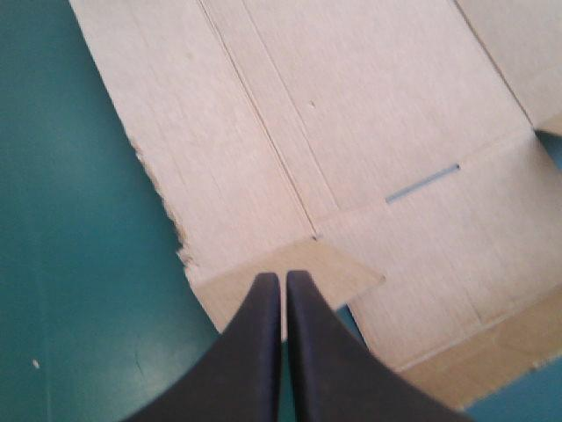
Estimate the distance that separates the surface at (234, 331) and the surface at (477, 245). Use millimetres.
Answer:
About 265 mm
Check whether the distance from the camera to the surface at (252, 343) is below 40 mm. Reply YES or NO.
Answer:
NO
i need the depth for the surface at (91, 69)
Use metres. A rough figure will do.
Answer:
About 0.36 m
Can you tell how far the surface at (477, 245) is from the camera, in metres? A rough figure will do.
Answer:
About 0.31 m
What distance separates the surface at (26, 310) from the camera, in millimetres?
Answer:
About 329 mm
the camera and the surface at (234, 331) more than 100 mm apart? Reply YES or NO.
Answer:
NO
